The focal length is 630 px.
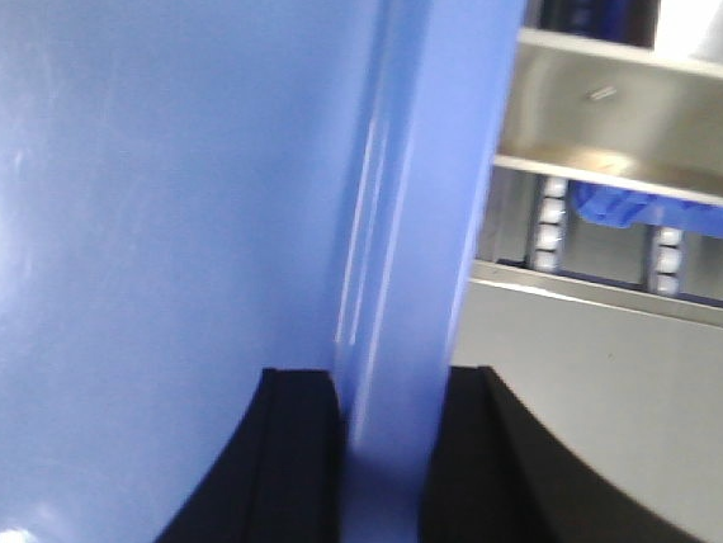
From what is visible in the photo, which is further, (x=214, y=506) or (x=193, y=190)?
(x=193, y=190)

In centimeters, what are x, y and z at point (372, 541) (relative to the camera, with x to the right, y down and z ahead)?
(0.2, 4.3, 10.2)

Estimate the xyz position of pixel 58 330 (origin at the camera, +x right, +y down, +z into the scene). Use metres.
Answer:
(-0.076, 0.015, 0.162)

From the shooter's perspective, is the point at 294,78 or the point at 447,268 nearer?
the point at 447,268

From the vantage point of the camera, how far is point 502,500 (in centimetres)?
8.2

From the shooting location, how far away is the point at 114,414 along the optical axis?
16.4 centimetres

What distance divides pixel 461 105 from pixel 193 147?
3.19 inches

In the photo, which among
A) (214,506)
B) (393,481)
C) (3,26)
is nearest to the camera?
(214,506)

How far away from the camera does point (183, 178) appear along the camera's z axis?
0.523ft

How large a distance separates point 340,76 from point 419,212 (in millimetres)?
71

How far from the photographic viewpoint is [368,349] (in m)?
0.106

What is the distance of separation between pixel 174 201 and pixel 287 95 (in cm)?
3.9

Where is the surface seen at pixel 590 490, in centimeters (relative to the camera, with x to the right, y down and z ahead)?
(2.7, 2.6, 7.7)

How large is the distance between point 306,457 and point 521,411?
0.112ft

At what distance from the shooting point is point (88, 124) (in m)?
0.157

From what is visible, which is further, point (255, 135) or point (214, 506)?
point (255, 135)

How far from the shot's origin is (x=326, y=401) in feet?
0.334

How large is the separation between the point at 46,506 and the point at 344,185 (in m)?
0.112

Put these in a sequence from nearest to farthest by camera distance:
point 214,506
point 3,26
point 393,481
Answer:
point 214,506 < point 393,481 < point 3,26

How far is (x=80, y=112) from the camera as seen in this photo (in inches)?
6.20

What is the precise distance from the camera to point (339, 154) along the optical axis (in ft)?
0.528

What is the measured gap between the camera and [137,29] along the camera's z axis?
157 mm

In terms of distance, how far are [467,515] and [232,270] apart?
0.099 metres
